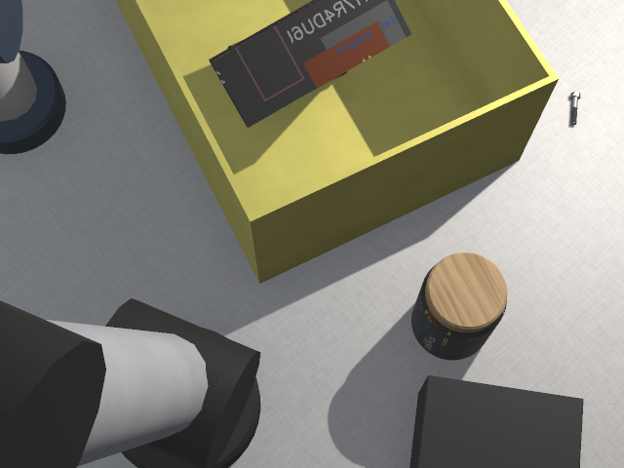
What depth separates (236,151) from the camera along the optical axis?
1.005 meters

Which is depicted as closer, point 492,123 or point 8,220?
point 492,123

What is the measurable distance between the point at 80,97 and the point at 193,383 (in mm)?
440

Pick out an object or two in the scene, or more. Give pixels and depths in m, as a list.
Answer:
- box (305, 53): 0.864 m

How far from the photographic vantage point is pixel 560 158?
100.7 centimetres

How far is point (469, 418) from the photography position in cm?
83.0

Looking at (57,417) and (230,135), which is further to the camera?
(230,135)

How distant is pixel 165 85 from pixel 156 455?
36.2 centimetres

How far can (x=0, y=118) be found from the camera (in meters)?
0.975

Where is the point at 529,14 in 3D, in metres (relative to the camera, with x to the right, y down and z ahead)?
(0.241, -0.243, 1.069)

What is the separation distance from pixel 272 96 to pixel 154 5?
275mm

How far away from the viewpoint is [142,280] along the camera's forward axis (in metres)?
0.958

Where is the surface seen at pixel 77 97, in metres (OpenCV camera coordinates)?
(-0.250, -0.146, 1.030)

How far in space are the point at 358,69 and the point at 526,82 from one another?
0.688ft

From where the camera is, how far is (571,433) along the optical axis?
82.6 centimetres

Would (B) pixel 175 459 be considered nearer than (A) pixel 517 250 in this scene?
Yes

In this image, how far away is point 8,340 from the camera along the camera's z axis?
0.347m

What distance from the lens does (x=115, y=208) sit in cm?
98.5
